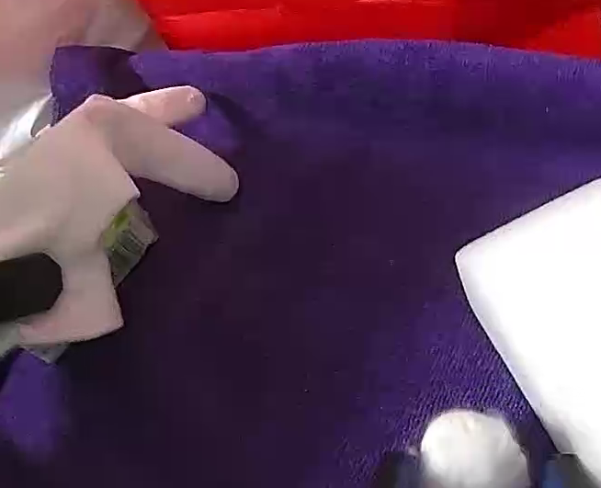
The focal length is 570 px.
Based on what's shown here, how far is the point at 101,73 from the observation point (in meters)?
0.27

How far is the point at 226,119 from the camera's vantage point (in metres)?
0.25

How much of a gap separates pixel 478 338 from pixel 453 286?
1.9 centimetres

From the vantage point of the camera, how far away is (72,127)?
19.4cm

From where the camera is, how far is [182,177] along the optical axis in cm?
21.8

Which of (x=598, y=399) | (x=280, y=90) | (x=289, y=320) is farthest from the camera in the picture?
(x=280, y=90)

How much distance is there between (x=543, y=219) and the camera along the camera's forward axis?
0.13m

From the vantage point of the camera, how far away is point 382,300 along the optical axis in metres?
0.17

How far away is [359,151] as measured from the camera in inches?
8.35

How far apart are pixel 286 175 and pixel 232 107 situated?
0.05 m

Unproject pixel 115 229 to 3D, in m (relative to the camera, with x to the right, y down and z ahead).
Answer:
(-0.075, -0.008, 0.219)

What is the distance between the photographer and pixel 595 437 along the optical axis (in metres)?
0.10

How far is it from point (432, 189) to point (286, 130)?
7.6 centimetres

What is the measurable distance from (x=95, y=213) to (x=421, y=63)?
4.75 inches

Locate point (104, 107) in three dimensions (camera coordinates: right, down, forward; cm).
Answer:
(-7.7, -5.2, 20.2)

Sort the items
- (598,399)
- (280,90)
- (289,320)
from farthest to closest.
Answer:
(280,90) > (289,320) > (598,399)

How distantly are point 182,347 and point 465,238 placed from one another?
0.10m

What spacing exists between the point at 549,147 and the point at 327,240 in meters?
0.08

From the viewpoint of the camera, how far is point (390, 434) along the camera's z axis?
14.6cm

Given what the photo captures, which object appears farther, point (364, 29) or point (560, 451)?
point (364, 29)

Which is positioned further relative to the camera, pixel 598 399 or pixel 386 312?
pixel 386 312

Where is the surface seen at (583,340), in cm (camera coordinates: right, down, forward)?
(6.0, 2.0, 10.9)

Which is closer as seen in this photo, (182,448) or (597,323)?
(597,323)
